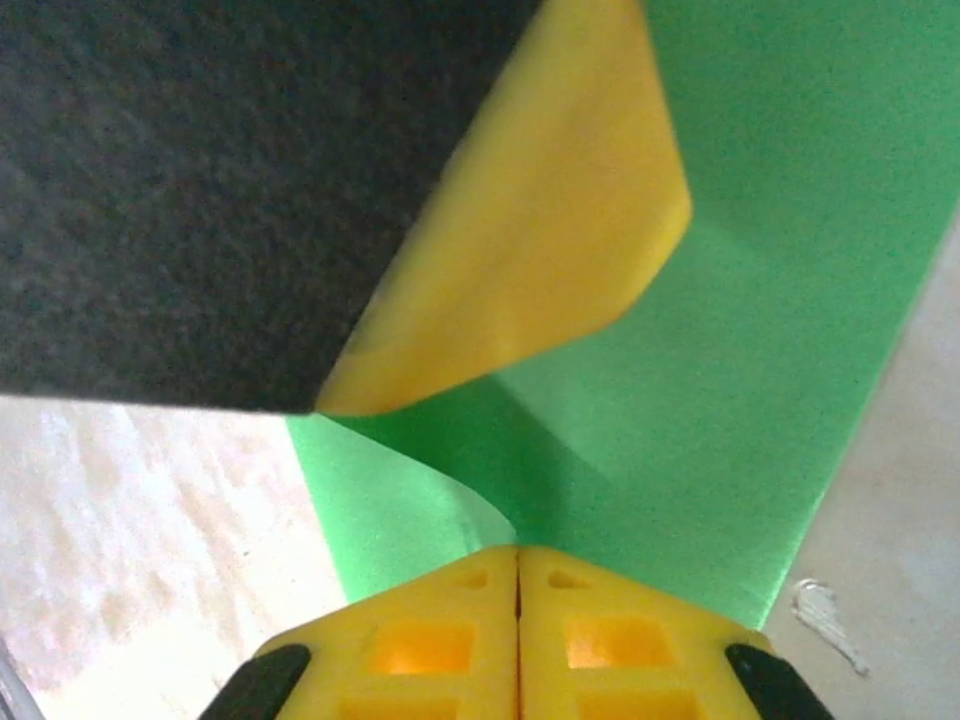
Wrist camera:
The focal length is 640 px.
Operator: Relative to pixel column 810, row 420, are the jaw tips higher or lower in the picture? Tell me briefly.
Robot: In the picture, the jaw tips appear lower than pixel column 810, row 420.
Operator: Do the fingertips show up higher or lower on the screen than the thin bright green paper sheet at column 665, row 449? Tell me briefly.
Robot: In the camera image, the fingertips appear lower than the thin bright green paper sheet at column 665, row 449.
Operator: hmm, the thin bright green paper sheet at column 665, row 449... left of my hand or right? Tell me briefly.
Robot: Hmm, right.
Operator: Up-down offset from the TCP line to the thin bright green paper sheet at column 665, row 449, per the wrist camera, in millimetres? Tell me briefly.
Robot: Shift 17 millimetres up to line up.
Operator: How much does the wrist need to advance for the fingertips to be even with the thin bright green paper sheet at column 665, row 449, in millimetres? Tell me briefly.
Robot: 9 millimetres more.
